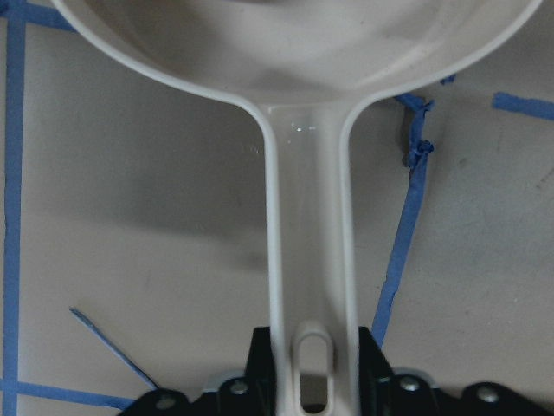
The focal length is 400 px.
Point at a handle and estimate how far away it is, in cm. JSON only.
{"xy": [312, 298], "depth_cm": 14.9}
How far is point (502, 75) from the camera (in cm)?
22.6
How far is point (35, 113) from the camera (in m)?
0.227
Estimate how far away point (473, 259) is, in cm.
25.1
